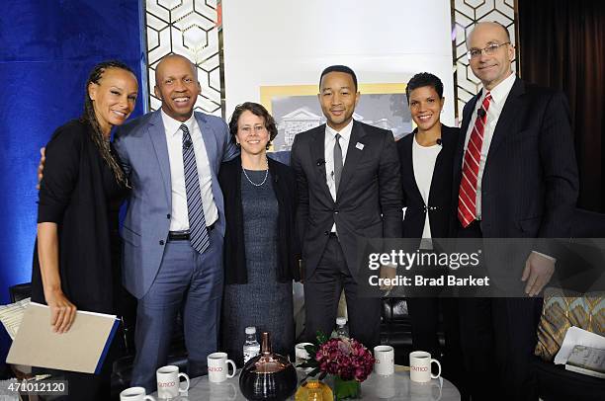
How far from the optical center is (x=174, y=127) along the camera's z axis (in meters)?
2.64

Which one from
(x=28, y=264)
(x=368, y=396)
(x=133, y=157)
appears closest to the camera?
(x=368, y=396)

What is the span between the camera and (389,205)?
272 centimetres

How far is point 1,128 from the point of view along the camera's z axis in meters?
4.20

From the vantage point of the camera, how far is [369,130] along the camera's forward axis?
2775mm

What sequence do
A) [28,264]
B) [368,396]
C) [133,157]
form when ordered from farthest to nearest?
[28,264] > [133,157] > [368,396]

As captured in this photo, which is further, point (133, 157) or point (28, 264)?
point (28, 264)

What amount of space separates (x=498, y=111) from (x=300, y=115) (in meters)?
2.45

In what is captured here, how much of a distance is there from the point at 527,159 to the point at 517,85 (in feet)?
1.06

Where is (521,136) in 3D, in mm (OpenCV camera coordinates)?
(878, -256, 2264)

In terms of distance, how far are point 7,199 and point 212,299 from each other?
2.43 meters

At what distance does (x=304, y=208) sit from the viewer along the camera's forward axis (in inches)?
112

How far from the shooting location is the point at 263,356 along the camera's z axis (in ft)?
6.80

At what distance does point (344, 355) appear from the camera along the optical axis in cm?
192

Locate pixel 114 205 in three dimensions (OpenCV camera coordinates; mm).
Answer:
(-810, 23, 2428)

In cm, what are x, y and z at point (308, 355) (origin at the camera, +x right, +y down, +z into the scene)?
(2, 57, 210)

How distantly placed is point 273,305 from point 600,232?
2.06m

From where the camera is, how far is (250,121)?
271 cm

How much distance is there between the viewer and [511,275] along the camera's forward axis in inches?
92.4

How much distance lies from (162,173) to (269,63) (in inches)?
93.5

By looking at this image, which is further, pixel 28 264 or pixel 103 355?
pixel 28 264

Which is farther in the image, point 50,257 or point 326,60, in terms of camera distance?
point 326,60

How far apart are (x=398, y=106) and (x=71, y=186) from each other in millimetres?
3049
